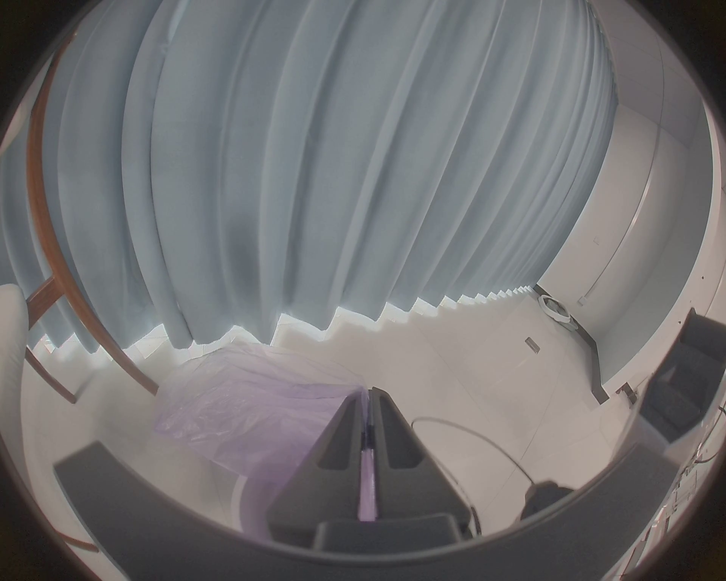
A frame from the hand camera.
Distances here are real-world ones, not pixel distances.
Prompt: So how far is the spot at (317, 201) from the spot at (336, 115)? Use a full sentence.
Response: A string stretched from the spot at (317, 201) to the spot at (336, 115) would measure 183 millimeters.

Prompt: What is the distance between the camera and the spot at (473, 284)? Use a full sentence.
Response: The spot at (473, 284) sits 999 millimeters from the camera.

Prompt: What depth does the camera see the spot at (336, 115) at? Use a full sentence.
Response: The image puts the spot at (336, 115) at a depth of 297 millimeters.

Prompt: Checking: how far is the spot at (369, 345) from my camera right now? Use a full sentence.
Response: The camera sees the spot at (369, 345) at a depth of 666 millimeters.

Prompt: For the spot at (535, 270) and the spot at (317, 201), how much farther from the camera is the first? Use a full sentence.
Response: The spot at (535, 270) sits deeper in the scene than the spot at (317, 201), by 1083 millimeters.

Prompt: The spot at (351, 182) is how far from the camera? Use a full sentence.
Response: Relative to the camera, the spot at (351, 182) sits at a depth of 366 millimeters.

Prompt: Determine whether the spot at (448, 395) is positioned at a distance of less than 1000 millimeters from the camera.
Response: yes

